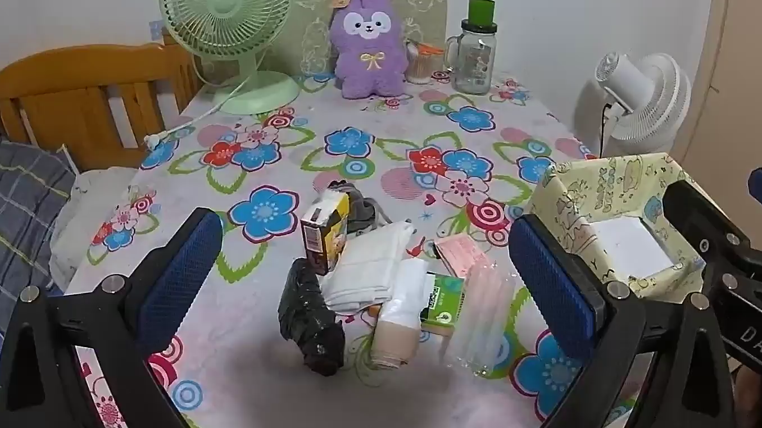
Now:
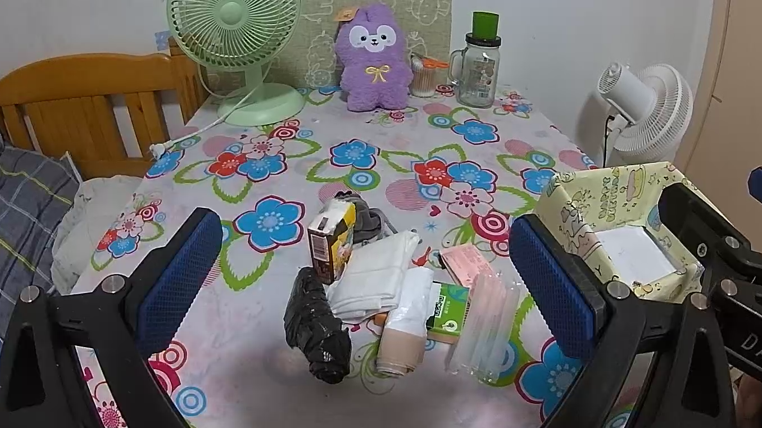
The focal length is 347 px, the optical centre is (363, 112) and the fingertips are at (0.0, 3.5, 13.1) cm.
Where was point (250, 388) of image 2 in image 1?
[246, 381]
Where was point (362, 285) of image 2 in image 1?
[356, 277]
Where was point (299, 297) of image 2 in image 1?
[293, 290]
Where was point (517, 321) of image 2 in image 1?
[512, 313]
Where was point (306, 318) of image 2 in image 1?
[301, 311]
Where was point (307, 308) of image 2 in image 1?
[301, 300]
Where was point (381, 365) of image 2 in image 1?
[376, 358]
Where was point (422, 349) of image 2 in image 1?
[417, 341]
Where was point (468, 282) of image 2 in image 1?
[463, 273]
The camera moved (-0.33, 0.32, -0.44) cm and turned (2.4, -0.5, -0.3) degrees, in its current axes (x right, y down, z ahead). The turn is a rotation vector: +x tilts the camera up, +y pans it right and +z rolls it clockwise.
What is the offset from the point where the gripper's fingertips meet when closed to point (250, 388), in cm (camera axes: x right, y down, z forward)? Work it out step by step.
Match in image 1: (246, 381)
Lens distortion: too large to triangulate
Depth by eye ≈ 19.7 cm
Right of the camera ≈ -8.9 cm
Down from the camera ≈ 21.7 cm
From the fingertips = (right, down, depth) - fingertips = (-8.9, 21.7, 19.7) - (0.0, 3.5, 13.1) = (-8.9, 18.2, 6.6) cm
Between the fingers? no
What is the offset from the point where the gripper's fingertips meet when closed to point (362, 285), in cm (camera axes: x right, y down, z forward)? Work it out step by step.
Match in image 1: (356, 277)
Lens distortion: too large to triangulate
Depth by eye ≈ 25.7 cm
Right of the camera ≈ -0.1 cm
Down from the camera ≈ 14.1 cm
From the fingertips = (right, down, depth) - fingertips = (-0.1, 14.1, 25.7) - (0.0, 3.5, 13.1) = (-0.1, 10.6, 12.6) cm
Between the fingers? no
